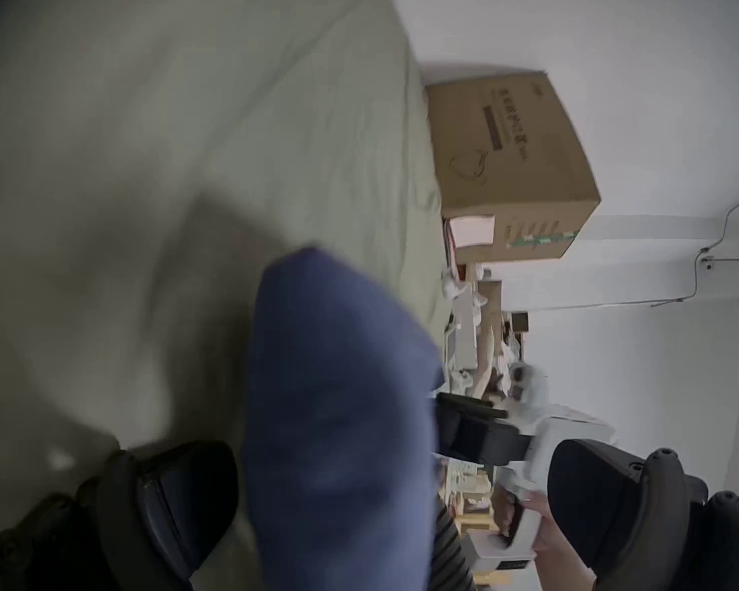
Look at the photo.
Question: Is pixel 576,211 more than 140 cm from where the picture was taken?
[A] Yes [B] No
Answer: B

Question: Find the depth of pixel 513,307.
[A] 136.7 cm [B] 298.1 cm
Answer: B

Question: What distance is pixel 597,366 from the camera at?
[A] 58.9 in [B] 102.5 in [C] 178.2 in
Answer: B

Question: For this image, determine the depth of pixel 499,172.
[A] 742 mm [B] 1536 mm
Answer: A

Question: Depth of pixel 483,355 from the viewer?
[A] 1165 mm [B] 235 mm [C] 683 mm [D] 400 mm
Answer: A

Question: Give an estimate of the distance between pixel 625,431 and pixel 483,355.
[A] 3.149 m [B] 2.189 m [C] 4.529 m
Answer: A

